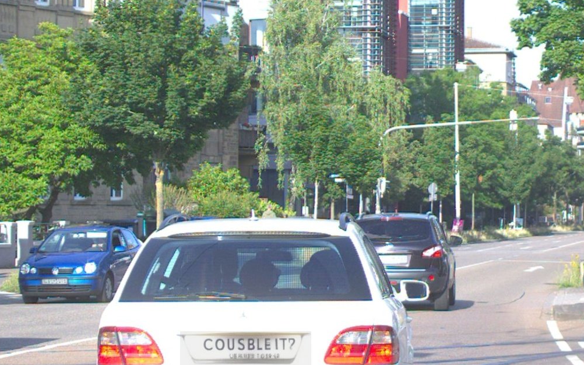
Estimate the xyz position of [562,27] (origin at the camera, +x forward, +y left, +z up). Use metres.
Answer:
(55.80, -7.55, 4.32)

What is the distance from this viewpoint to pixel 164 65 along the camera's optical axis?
4994 cm

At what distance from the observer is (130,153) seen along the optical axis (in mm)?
56966

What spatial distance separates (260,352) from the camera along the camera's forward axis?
10192mm

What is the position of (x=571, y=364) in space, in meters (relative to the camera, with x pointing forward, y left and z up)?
(21.11, -2.96, -1.92)

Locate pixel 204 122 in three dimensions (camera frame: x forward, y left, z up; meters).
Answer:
(51.28, 2.25, 1.52)

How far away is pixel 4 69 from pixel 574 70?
17675mm

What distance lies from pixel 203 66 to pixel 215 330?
41098 mm

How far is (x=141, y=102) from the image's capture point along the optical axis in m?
50.4

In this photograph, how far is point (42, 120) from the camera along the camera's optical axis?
56.3m

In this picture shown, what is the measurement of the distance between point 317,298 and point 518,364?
11.2m

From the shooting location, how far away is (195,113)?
50.0 m

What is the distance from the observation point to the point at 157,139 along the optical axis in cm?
5392

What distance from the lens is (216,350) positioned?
10.9m

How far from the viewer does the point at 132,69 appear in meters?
50.1
